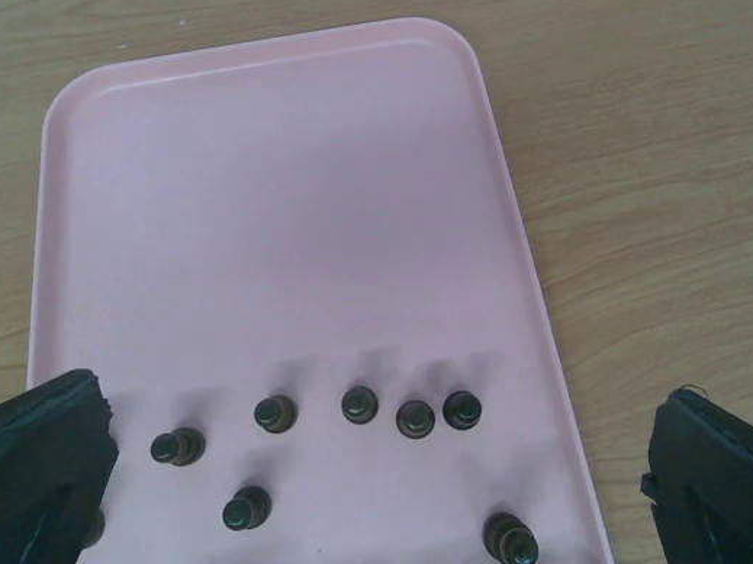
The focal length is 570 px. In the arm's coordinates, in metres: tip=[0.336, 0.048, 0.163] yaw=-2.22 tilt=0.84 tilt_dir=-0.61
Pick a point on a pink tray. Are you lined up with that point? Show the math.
Pink tray: pixel (276, 215)
Spot straight below the gripper: (398, 435)
Gap right in the image ≈ -0.059 m
Gap up in the image ≈ 0.098 m
Image right, in the arm's axes = (cos(yaw), sin(yaw)) = (cos(-2.22), sin(-2.22)) = (-0.605, -0.797)
Image up, in the arm's axes = (-sin(yaw), cos(yaw)) = (0.797, -0.605)
Move = gap right × image right + gap up × image up = -0.059 × (-0.605, -0.797) + 0.098 × (0.797, -0.605) = (0.114, -0.012) m
Goal = tip + move = (0.336, 0.048) + (0.114, -0.012) = (0.450, 0.036) m
Distance to move = √(0.114² + (-0.012)²) = 0.115 m
Lined up (within 0.02 m)? 0.115 ≥ 0.02, so no
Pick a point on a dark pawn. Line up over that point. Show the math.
Dark pawn: pixel (247, 509)
Spot straight below the gripper: (398, 435)
Gap right in the image ≈ -0.056 m
Gap up in the image ≈ -0.027 m
Image right, in the arm's axes = (cos(yaw), sin(yaw)) = (cos(-2.22), sin(-2.22)) = (-0.605, -0.797)
Image up, in the arm's axes = (-sin(yaw), cos(yaw)) = (0.797, -0.605)
Move = gap right × image right + gap up × image up = -0.056 × (-0.605, -0.797) + (-0.027) × (0.797, -0.605) = (0.012, 0.061) m
Goal = tip + move = (0.336, 0.048) + (0.012, 0.061) = (0.348, 0.109) m
Distance to move = √(0.012² + 0.061²) = 0.062 m
Already lined up (within 0.02 m)? 0.062 ≥ 0.02, so no
